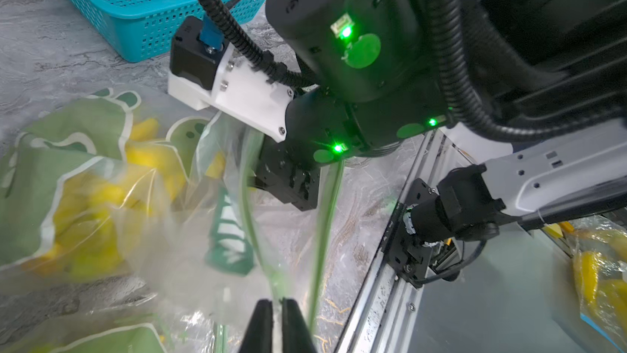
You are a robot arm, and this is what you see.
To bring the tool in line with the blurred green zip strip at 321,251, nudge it right.
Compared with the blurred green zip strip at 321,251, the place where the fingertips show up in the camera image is lower.
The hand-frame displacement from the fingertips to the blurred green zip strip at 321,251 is 6.0 cm right, 16.7 cm down and 20.8 cm forward.
